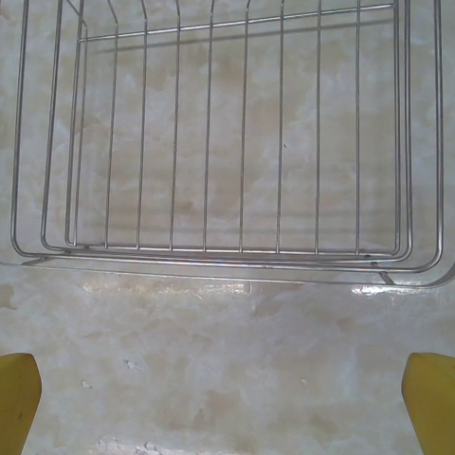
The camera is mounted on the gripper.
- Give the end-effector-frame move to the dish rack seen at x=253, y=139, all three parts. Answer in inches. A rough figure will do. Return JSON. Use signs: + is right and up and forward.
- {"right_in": 1, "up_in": 0, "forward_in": 10}
